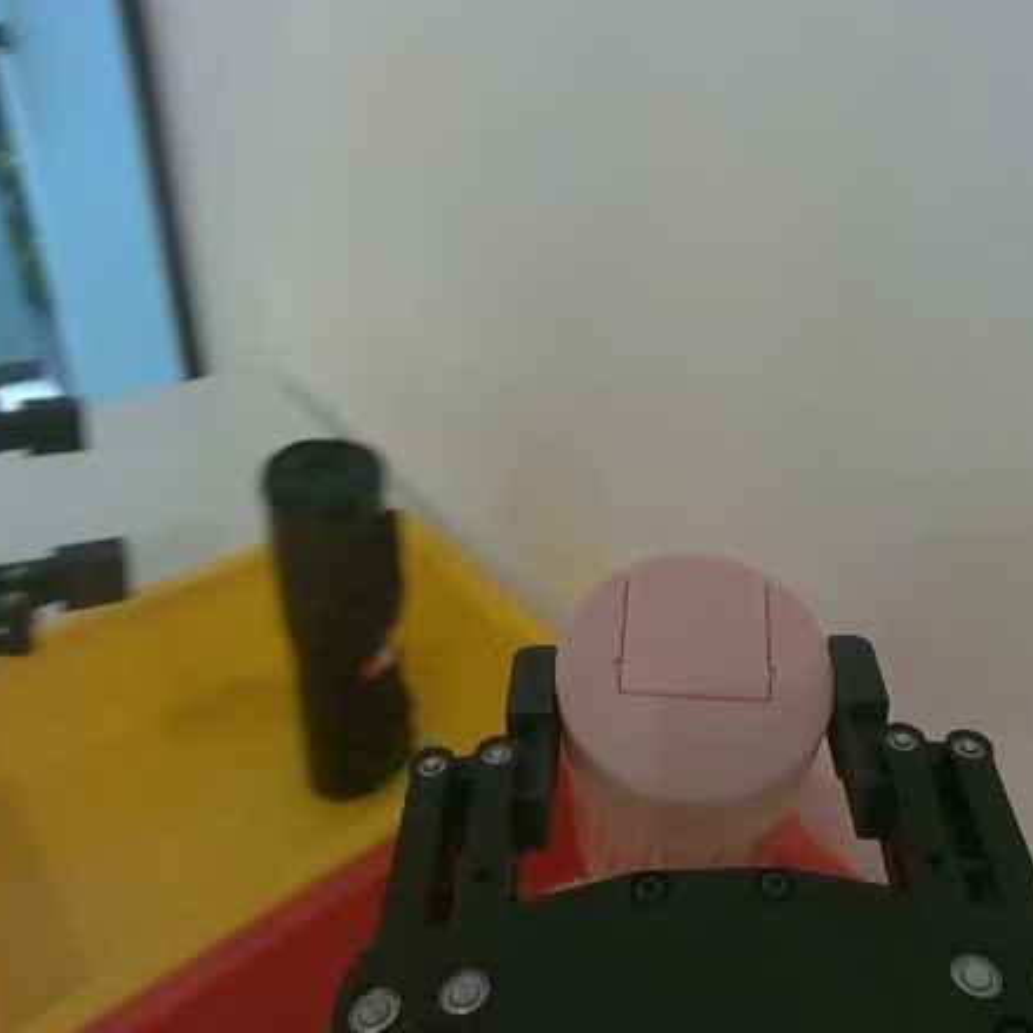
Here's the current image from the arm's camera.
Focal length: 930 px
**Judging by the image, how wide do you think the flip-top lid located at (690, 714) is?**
Somewhere near 4.6 cm.

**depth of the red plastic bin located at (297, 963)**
It's 27.2 cm away.

